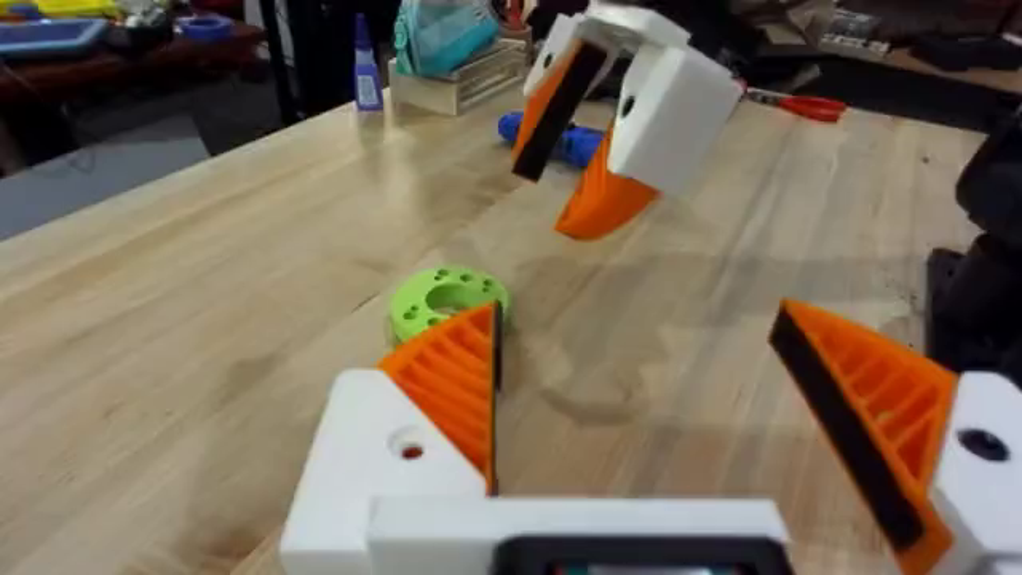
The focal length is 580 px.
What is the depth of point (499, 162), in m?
0.666
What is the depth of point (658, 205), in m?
0.596
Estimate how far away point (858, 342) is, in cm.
14.1
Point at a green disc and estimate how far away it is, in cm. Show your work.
Position in the image: (444, 289)
Endpoints: (389, 312), (502, 284)
Apparent size = √((502 − 389)² + (312 − 284)²) = 116 px
Physical size ≈ 8.7 cm
Distance from the camera = focal length × physical size / apparent size = 580 × 8.7 / 116 = 43.5 cm
